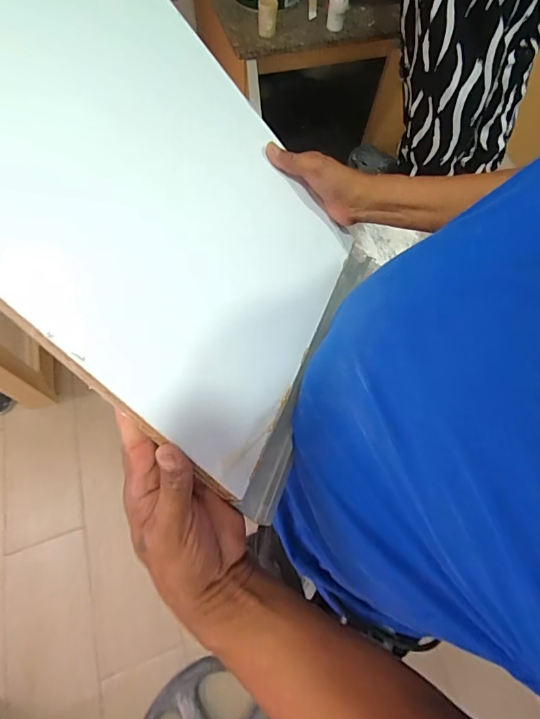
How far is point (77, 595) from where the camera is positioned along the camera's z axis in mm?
1303

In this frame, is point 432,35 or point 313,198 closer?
point 313,198

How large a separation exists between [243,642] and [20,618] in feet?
3.836

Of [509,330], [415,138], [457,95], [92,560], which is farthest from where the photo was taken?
[92,560]

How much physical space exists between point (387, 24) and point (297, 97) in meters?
0.470

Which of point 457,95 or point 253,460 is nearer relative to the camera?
point 253,460

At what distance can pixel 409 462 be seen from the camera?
239mm

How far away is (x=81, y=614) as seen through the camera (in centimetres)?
129.3

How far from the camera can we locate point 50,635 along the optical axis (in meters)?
1.279

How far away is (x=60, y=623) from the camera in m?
1.288

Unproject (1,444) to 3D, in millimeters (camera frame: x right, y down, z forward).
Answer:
(-782, 206, 1372)

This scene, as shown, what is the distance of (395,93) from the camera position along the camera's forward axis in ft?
3.288

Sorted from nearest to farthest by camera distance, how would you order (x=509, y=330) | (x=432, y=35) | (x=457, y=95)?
(x=509, y=330)
(x=432, y=35)
(x=457, y=95)

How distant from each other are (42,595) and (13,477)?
0.304 meters

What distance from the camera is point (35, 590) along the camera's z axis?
1.289m

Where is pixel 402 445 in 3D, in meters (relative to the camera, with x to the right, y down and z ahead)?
(0.071, 0.039, 0.243)

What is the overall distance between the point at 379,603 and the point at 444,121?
0.725 m

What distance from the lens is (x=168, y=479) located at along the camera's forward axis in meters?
0.342

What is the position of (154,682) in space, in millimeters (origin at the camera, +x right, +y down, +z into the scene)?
(-267, 709, 1241)

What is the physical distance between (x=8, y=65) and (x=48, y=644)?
133.8cm

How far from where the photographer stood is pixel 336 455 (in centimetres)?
33.5

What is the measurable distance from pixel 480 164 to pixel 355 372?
2.746ft
